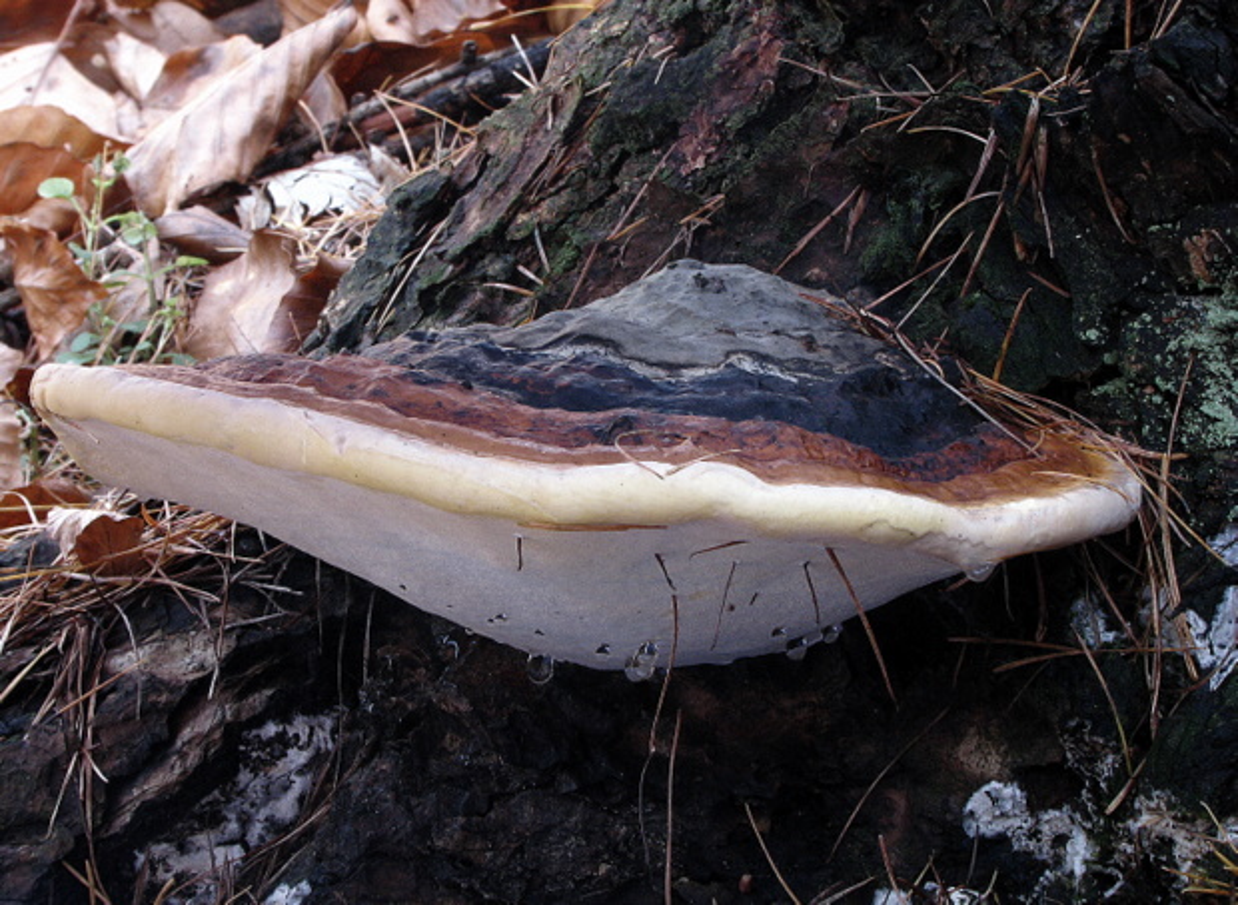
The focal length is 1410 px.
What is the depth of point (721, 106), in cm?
27.0
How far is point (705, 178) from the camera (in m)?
0.27
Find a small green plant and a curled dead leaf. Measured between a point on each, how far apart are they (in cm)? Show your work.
Small green plant: pixel (124, 272), depth ≈ 35.5 cm
Curled dead leaf: pixel (260, 300), depth ≈ 34.7 cm
Offset across the image ≈ 3.7 cm
Depth offset = 35.5 - 34.7 = 0.8 cm
Total distance = sqrt(offset across the image^2 + depth offset^2) = sqrt(3.7^2 + 0.8^2) = 3.8 cm
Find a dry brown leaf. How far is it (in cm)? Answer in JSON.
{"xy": [232, 118], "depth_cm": 40.7}
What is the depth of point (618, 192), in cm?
28.0
